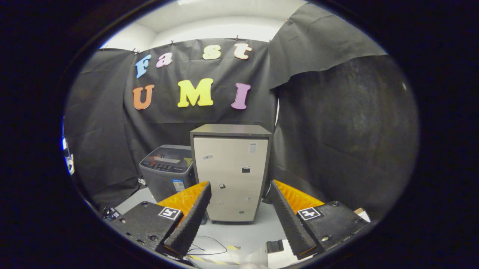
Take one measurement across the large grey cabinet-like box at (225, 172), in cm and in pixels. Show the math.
True size ~ 32.8 cm
Edges: (194, 172), (266, 173)
Size in pixels = sqrt((266 - 194)**2 + (173 - 172)**2) = 72 px
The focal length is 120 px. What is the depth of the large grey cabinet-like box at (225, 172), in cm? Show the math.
Depth = focal length * true size / size in pixels = 120 * 32.8 / 72 = 54.7 cm
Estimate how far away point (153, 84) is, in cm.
80.4
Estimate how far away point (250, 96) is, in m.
0.989
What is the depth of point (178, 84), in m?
0.841
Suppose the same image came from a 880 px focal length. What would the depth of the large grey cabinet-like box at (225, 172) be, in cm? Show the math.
Depth = focal length * true size / size in pixels = 880 * 32.8 / 72 = 400.9 cm
